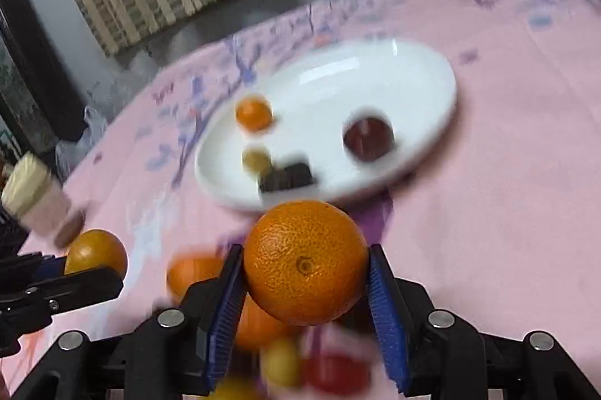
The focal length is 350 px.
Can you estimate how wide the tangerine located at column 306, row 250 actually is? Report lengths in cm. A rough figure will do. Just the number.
4
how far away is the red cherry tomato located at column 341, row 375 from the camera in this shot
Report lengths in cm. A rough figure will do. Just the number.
14
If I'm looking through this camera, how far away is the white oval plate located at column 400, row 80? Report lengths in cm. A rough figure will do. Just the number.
34
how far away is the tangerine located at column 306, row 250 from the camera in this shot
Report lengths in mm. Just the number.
104
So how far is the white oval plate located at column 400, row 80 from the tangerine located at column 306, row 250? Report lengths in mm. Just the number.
275
